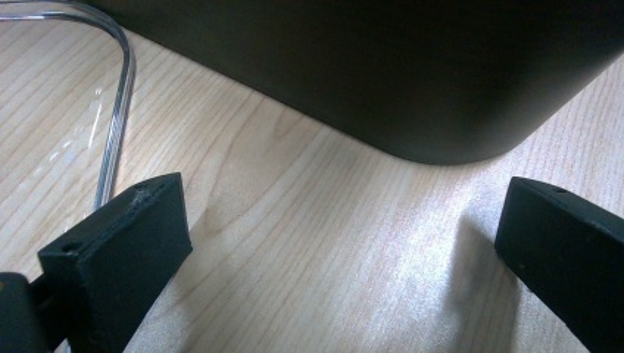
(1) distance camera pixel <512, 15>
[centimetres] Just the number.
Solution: 5.4
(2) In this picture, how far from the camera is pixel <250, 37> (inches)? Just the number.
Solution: 3.7
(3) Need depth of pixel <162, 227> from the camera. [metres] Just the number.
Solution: 0.073
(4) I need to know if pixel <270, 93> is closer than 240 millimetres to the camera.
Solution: yes
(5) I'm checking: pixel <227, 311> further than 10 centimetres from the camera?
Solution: no
